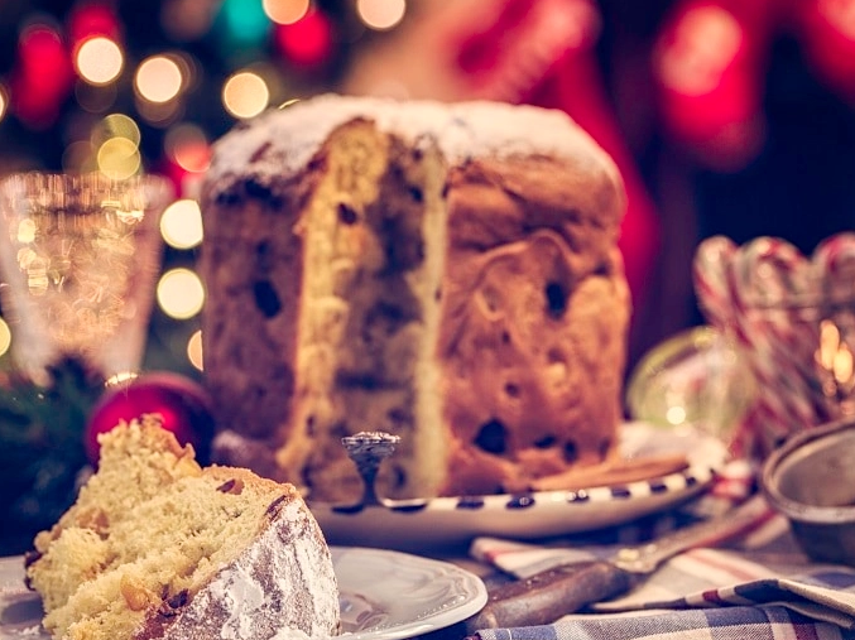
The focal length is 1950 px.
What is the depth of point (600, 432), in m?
0.878
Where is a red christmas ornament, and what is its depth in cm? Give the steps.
Position in the image: (158, 402)
Edge pixels: (90, 413), (209, 408)
Size in the image = sqrt((209 - 90)^2 + (413 - 408)^2) = 119 px
Physical size ≈ 5.2 cm
Depth = focal length * physical size / size in the image = 1950 * 5.2 / 119 = 85.2 cm
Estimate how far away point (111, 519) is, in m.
0.644
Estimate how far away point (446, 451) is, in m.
0.828
